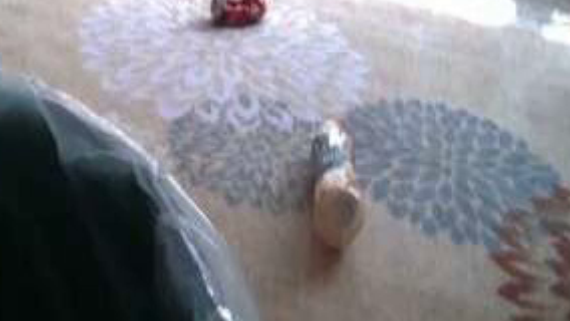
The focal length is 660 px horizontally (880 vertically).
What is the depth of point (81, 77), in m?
1.131
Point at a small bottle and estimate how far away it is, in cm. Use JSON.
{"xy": [340, 197], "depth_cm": 84.5}
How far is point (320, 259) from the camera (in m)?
0.835
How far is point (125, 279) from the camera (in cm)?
19.6
